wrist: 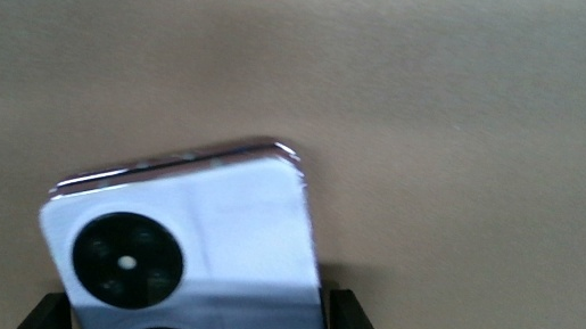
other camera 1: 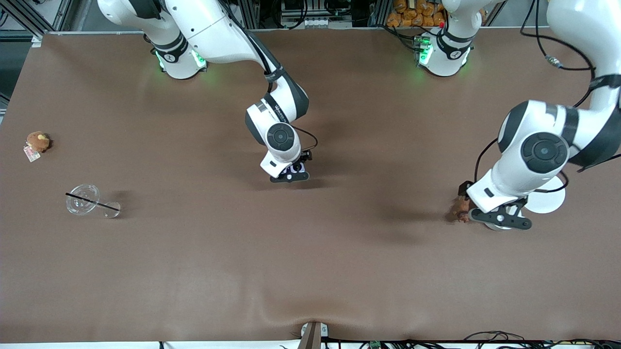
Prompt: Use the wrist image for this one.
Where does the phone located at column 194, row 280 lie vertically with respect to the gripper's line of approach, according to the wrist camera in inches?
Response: 0.9 inches up

